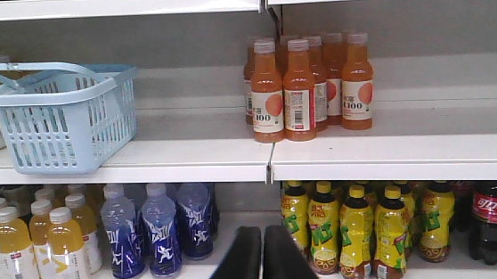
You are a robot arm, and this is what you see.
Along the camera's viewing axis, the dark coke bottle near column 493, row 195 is 90 centimeters out.
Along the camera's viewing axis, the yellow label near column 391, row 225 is 87 centimeters out.
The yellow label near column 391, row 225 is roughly 5 centimeters across.
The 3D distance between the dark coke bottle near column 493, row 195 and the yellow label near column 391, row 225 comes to 23 centimeters.
